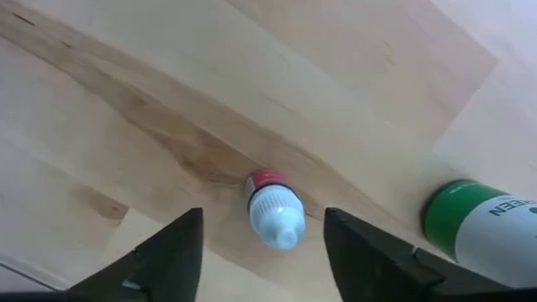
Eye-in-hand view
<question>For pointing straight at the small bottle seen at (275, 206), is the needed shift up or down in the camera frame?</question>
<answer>up</answer>
